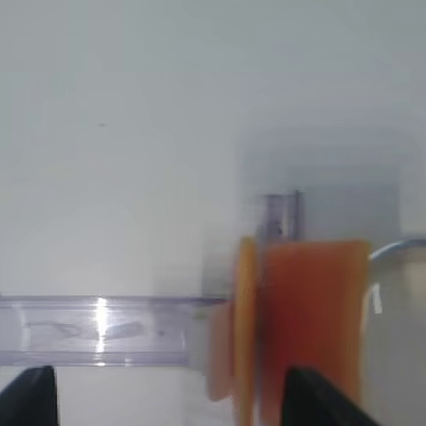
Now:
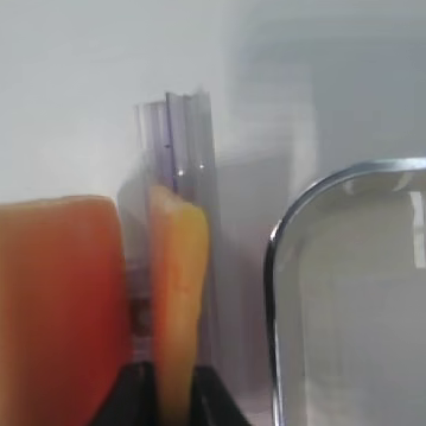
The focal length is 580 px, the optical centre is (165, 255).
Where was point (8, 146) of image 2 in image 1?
[169, 213]
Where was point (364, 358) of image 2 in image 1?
[395, 373]
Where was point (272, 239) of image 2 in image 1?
hidden
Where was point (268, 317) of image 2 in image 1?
hidden
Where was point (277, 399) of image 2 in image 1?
hidden
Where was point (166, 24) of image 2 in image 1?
[284, 149]
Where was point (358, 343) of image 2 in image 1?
[392, 362]
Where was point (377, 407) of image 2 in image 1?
[402, 408]
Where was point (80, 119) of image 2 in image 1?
[220, 200]
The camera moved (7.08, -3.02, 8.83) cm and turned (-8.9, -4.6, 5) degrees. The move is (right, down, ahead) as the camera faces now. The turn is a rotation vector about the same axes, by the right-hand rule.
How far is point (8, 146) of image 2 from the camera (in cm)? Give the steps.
Match in image 1: (169, 213)
Lens distortion: small
Without the rotation = (169, 213) rotated by (8.9, 4.6, -5) degrees = (209, 118)
Disparity in x = 209 - 8 = 201 px
Pixels from centre = 209 - 165 = 44 px
Depth = (focal length × move right - pixels from centre × move ahead) / disparity = (580 × 7.08 - 44 × 8.83) / 201 = (4106.4 - 388.52) / 201 = 3717.88 / 201 = 18.5 cm
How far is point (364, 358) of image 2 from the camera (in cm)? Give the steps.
Match in image 1: (395, 373)
Lens distortion: small
Without the rotation = (395, 373) rotated by (8.9, 4.6, -5) degrees = (452, 261)
Disparity in y = 261 - 358 = -97 px
Pixels from centre = 261 - 255 = 6 px
Depth = (focal length × move down - pixels from centre × move ahead) / disparity = (580 × (-3.02) - 6 × 8.83) / (-97) = (-1751.6 - 52.98) / (-97) = -1804.58 / (-97) = 18.6 cm
